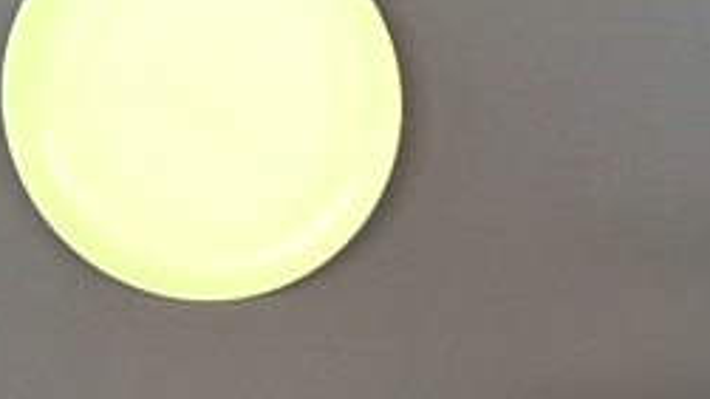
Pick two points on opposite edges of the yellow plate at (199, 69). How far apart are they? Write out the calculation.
Real size ≈ 18.4 cm
Edge pixels: (4, 99), (400, 99)
Apparent size = 400 − 4 = 396 px
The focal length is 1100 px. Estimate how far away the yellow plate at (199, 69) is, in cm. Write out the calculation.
Distance = focal length × real size / apparent size = 1100 × 18.4 / 396 = 51.1 cm
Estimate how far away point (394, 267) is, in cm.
54.5
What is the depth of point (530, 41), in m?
0.52
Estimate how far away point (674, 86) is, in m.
0.52
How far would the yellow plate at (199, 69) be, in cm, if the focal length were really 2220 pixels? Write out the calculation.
Distance = focal length × real size / apparent size = 2220 × 18.4 / 396 = 103.2 cm
